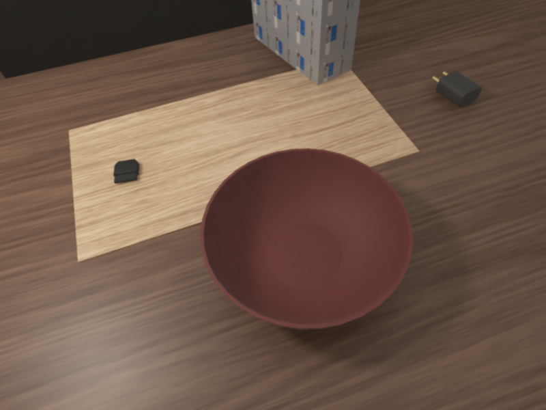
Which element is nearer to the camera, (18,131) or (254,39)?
(18,131)

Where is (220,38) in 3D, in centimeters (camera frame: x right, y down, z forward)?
(-8.7, -27.6, 63.9)

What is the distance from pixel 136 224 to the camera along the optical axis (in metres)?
0.422

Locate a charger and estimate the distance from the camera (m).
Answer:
(457, 88), 0.498 m

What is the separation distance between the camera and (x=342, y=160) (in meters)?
0.393

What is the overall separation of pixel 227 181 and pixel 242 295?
0.368 ft

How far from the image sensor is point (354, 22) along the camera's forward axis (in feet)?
1.667

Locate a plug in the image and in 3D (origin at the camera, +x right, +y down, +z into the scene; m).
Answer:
(126,171), at (-0.175, -0.040, 0.459)

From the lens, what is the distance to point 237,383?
32.4 centimetres

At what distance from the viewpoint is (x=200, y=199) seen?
43.8cm

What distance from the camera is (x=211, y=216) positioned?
364 millimetres

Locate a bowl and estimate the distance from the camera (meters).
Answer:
(306, 238), 0.399 meters

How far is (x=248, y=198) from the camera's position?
40.2cm

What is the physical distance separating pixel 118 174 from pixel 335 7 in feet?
1.089

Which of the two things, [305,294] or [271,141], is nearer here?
[305,294]

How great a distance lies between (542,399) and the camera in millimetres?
306

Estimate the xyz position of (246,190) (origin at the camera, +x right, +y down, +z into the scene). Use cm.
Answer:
(-2.7, -1.5, 40.0)

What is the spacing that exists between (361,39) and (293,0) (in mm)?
166

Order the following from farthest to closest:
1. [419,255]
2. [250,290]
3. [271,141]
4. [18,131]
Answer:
[18,131]
[271,141]
[419,255]
[250,290]

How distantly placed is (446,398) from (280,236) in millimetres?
203
